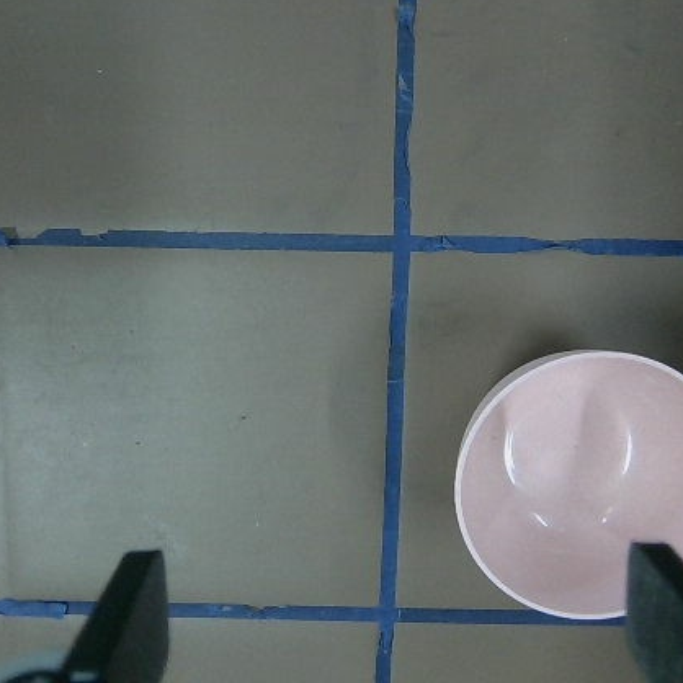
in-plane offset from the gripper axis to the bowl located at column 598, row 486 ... 15 centimeters right, 9 centimeters down
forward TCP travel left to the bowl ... 30 centimeters
